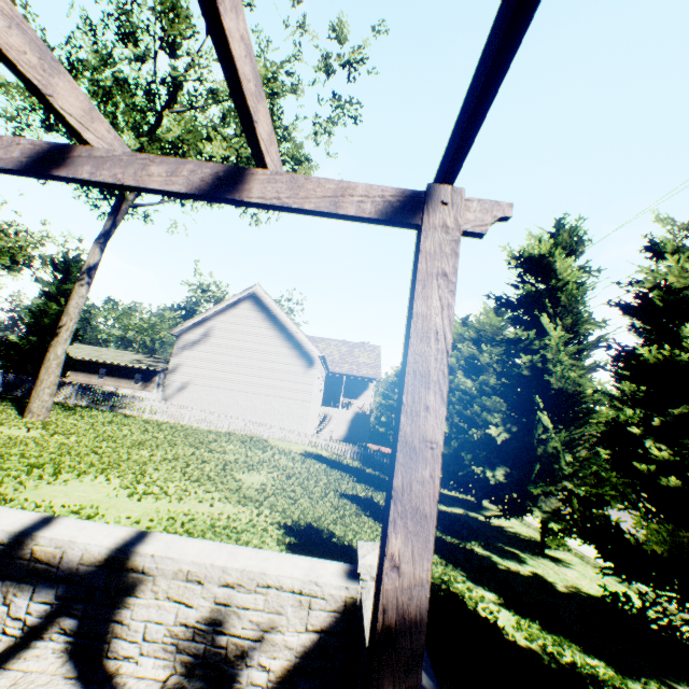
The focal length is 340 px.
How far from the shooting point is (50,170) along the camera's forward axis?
4.99 ft

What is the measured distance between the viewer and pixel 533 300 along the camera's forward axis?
41.8 ft

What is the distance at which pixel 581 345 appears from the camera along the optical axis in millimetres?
12430

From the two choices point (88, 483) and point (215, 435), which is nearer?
point (88, 483)

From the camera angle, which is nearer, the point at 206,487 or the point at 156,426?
the point at 206,487

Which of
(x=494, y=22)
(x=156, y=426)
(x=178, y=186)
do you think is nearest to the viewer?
(x=494, y=22)

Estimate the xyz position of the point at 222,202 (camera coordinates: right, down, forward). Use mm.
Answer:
(-544, -630, 1534)

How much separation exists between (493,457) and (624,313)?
6.02m

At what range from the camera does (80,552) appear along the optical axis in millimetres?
2719

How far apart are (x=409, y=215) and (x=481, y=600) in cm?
831

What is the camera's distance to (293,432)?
2134cm

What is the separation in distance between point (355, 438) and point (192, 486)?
2531 centimetres

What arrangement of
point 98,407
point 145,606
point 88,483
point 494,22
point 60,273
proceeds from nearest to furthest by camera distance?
point 494,22 < point 145,606 < point 88,483 < point 98,407 < point 60,273

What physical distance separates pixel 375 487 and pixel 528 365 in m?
7.77

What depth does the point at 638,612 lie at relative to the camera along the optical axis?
624 centimetres

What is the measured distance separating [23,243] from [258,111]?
6344cm

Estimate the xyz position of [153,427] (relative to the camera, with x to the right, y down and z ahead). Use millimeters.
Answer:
(-9586, 4185, 17281)

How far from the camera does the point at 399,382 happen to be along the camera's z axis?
4.60ft

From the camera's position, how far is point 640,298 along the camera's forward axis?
26.6 feet

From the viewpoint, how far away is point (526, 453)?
40.4 feet

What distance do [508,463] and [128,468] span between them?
39.6ft

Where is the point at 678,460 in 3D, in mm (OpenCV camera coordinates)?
(6406, 2218, 6602)
